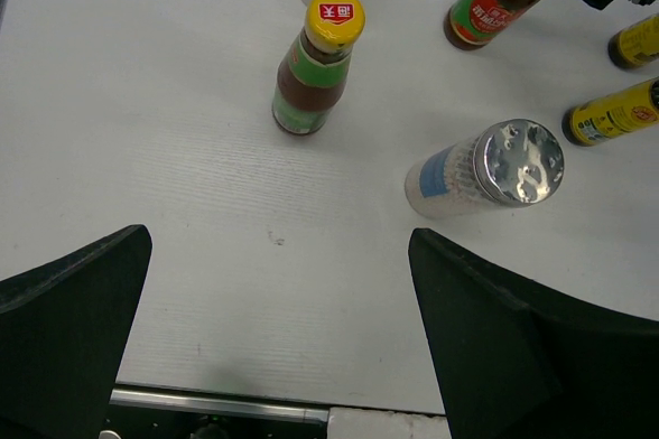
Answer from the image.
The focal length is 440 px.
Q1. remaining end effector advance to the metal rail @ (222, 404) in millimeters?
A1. 11 mm

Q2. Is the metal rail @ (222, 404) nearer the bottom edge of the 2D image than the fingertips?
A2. yes

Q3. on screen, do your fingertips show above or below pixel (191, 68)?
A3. below

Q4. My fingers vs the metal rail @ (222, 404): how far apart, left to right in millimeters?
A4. 59 mm to the left

